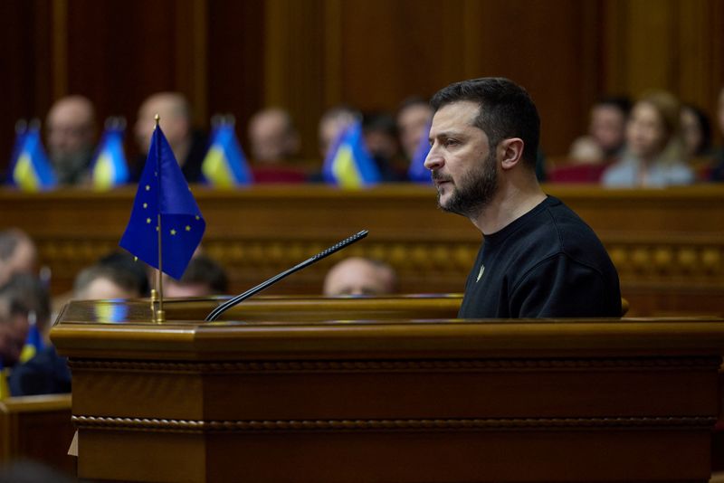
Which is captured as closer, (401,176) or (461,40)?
(401,176)

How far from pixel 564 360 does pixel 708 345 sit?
255 mm

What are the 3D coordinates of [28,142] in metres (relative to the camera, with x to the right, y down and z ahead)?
(-2.19, -0.65, 17.55)

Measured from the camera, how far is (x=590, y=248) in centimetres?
525

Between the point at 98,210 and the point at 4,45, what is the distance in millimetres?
6494

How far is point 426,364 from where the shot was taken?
4.38 meters

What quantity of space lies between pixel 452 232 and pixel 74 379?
30.1 feet

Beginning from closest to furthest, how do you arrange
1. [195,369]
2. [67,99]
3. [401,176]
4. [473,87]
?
[195,369] < [473,87] < [401,176] < [67,99]

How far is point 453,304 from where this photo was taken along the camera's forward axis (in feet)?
19.3

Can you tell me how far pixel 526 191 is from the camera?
5687mm

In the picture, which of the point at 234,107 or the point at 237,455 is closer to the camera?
the point at 237,455

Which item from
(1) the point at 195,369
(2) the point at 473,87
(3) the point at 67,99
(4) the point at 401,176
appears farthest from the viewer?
(3) the point at 67,99

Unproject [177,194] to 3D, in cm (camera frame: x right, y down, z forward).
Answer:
(-35, -9, 502)

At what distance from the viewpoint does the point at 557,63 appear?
20.0m

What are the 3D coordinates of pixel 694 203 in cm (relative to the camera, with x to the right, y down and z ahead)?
(157, -18, 1265)

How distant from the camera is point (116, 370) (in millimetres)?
4414

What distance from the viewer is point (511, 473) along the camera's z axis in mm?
4379

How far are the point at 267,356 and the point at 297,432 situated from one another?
138mm

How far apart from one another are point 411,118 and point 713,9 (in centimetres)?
388

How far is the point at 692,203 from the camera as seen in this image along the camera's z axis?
12656mm

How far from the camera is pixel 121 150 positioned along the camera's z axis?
59.5 ft

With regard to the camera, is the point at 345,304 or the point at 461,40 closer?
the point at 345,304

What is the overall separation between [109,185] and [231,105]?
5713 millimetres
